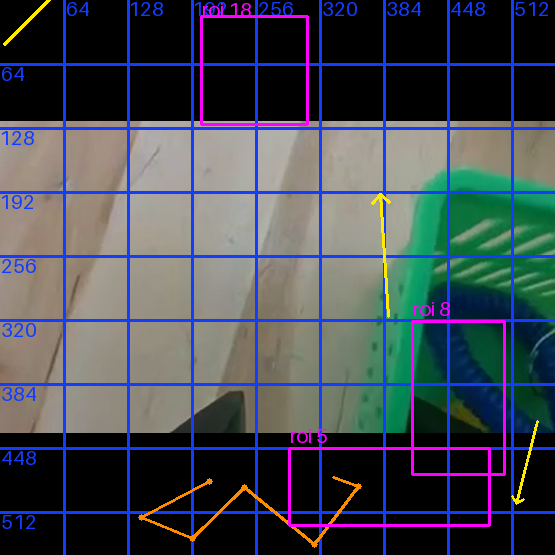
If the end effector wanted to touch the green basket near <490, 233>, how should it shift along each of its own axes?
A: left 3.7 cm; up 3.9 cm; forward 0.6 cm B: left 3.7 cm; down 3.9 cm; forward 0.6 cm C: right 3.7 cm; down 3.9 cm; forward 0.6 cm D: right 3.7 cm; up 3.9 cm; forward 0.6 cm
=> D
